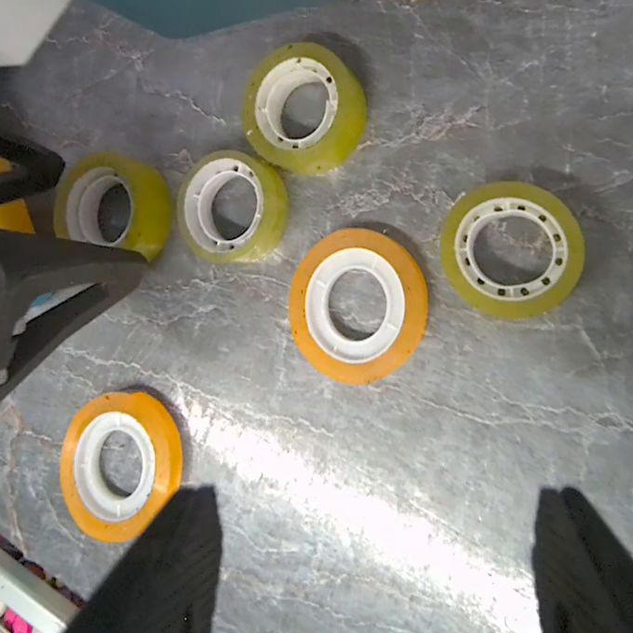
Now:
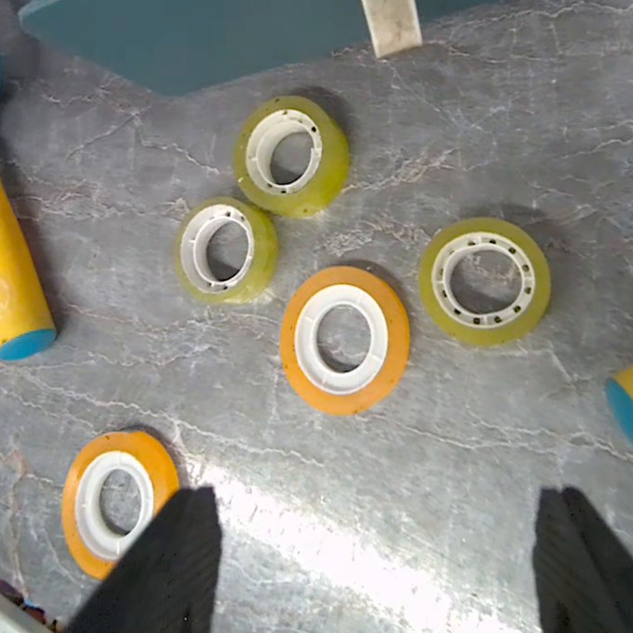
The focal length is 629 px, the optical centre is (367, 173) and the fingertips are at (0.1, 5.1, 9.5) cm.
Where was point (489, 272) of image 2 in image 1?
[515, 240]
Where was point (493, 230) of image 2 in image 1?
[522, 195]
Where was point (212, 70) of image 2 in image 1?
[219, 11]
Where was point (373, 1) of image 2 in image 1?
out of view
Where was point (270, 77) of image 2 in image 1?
[282, 22]
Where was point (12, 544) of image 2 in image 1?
[10, 501]
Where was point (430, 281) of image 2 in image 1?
[453, 248]
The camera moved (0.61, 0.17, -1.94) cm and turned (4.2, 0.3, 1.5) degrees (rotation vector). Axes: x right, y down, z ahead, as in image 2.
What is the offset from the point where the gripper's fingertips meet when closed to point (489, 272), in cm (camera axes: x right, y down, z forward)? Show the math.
In image 1: (515, 240)
Lens distortion: small
With the camera's turn undone = (515, 240) rotated by (-4.2, -0.3, -1.5) degrees = (515, 283)
Shift in x = 515 - 489 = 26 px
Pixels from centre = 515 - 367 = 148 px
Depth = (focal length · move right - pixels from centre · move ahead) / shift = (629 · 0.61 - 148 · (-1.94)) / 26 = (383.69 - (-287.12)) / 26 = 670.81 / 26 = 25.8 cm
Right of the camera ≈ 5.0 cm
Down from the camera ≈ 3.8 cm
Offset = (right, down, depth) - fingertips = (5.0, 3.8, 25.8) - (0.1, 5.1, 9.5) = (4.9, -1.3, 16.3) cm
Between the fingers? no
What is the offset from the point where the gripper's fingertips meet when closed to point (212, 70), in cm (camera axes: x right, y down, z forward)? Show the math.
In image 1: (219, 11)
Lens distortion: small
With the camera's turn undone = (219, 11) rotated by (-4.2, -0.3, -1.5) degrees = (214, 63)
Shift in y = 63 - 70 = -7 px, too small to triangulate
Estimated depth ≈ 20.0 cm
Right of the camera ≈ -4.9 cm
Down from the camera ≈ -3.1 cm
Offset = (right, down, depth) - fingertips = (-4.9, -3.1, 20.0) - (0.1, 5.1, 9.5) = (-5.0, -8.2, 10.5) cm
Between the fingers? no
